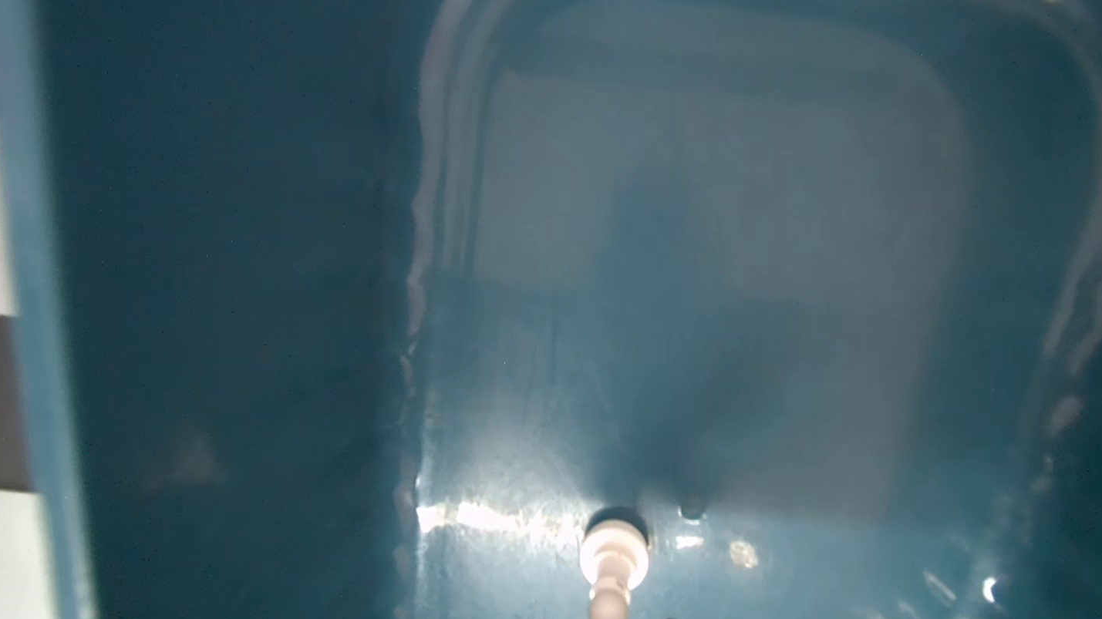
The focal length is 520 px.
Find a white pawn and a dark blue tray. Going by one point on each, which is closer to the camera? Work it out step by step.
White pawn: at (611, 553), depth ≈ 11.4 cm
Dark blue tray: at (241, 321), depth ≈ 7.3 cm
Depths: 7.3 < 11.4
Answer: dark blue tray
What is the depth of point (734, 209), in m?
0.103
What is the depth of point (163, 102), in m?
0.058
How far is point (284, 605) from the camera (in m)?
0.093
